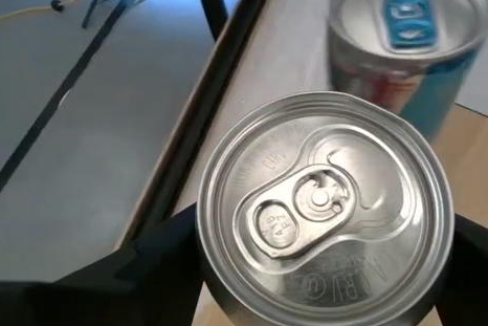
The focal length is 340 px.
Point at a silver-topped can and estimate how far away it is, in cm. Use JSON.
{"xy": [326, 219], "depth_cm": 7.8}
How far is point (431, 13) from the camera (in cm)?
11.1
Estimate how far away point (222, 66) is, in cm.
35.0
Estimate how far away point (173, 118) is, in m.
1.433
